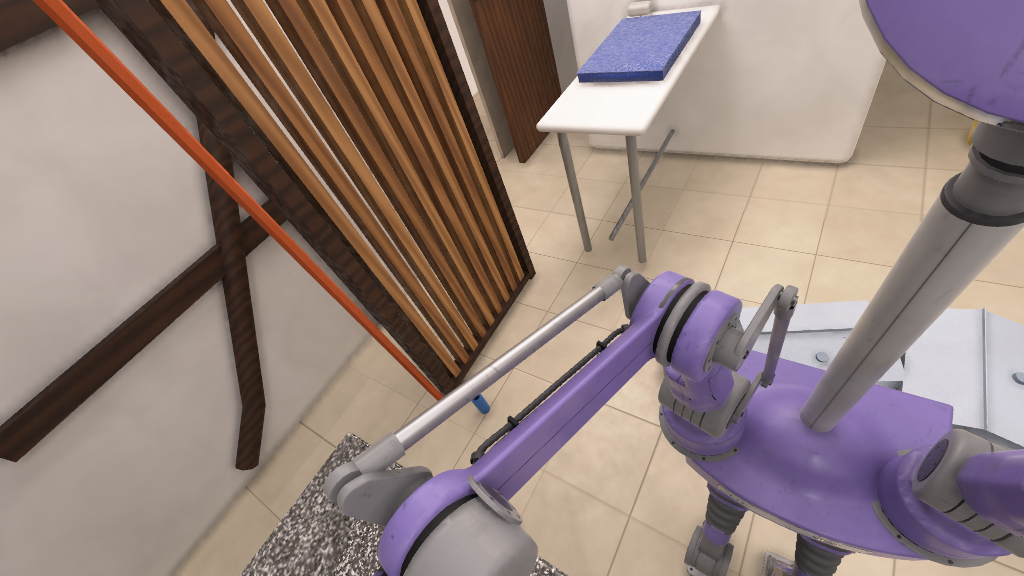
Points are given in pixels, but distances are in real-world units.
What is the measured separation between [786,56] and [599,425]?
196.7cm

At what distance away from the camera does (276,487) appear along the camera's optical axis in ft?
6.553

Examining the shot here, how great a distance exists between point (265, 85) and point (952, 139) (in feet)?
10.302

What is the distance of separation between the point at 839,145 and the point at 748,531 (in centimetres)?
198.9

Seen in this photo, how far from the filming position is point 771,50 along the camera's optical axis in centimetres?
204.5

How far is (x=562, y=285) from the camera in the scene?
2303 millimetres

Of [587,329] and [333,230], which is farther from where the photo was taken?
[587,329]

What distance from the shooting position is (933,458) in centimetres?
58.0

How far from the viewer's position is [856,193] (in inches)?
84.37

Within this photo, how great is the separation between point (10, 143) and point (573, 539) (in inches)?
84.52

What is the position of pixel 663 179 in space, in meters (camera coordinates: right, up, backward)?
(0.947, 0.678, -2.627)

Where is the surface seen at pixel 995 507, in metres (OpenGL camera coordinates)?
(0.522, -0.237, -0.454)

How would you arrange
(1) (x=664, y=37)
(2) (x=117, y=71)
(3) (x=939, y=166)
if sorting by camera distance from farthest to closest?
(3) (x=939, y=166), (1) (x=664, y=37), (2) (x=117, y=71)

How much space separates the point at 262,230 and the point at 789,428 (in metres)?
1.945

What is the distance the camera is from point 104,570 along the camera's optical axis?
1645 mm

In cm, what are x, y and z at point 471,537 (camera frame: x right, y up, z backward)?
(-2.4, -15.1, -25.4)

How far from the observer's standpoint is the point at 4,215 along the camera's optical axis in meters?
1.230

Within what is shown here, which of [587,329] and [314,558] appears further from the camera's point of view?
[587,329]

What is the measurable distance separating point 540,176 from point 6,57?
245.9 centimetres

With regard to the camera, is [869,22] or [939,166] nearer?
[869,22]

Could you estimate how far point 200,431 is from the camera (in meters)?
1.818

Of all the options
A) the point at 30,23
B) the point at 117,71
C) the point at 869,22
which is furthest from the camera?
the point at 30,23

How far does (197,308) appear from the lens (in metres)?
1.699
